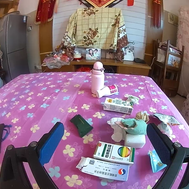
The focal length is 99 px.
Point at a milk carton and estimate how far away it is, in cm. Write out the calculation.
Location: (118, 106)
Endpoints: (104, 103), (133, 108)
Span in pixels = sqrt((133 - 104)^2 + (108 - 103)^2) = 29 px
Real span: about 11.8 cm
Depth = focal length * real span / span in pixels = 99 * 11.8 / 29 = 40.3 cm
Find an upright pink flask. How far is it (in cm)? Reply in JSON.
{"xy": [97, 78], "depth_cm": 47.7}
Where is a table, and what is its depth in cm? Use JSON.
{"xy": [27, 91], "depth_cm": 51.8}
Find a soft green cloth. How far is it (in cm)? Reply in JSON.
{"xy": [134, 126], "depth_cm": 22.6}
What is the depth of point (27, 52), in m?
1.51
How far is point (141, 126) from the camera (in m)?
0.24
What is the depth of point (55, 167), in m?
0.19
